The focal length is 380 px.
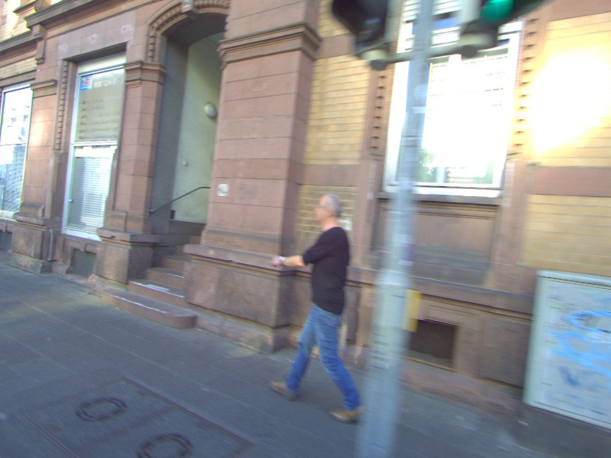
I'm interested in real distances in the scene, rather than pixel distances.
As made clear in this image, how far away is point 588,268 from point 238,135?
383cm

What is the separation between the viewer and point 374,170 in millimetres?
3996

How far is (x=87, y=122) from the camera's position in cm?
713

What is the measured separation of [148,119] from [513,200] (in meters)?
5.16

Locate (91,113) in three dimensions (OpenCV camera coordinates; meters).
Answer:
(-3.91, -2.03, 7.06)

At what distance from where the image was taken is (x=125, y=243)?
18.9 ft

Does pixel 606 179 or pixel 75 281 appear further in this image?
pixel 75 281

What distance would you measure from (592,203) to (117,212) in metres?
6.09

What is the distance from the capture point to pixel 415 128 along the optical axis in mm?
1713

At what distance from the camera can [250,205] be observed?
452 cm

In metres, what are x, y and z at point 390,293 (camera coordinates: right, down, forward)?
(0.87, 0.63, 3.80)

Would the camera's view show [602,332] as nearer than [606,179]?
Yes

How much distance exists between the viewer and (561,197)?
307 cm

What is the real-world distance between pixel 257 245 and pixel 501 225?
2553 millimetres

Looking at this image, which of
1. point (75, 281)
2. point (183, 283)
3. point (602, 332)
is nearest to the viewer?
point (602, 332)

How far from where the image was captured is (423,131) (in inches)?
69.4

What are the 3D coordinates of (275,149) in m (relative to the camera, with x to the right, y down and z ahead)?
(-0.34, -0.88, 4.37)

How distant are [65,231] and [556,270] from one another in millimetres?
7921

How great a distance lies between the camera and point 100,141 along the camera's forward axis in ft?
22.4

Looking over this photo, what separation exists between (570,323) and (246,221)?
3.31 metres

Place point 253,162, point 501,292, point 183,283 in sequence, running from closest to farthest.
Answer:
point 501,292
point 253,162
point 183,283

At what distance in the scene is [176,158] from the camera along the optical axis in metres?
6.40

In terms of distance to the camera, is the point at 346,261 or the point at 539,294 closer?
the point at 346,261
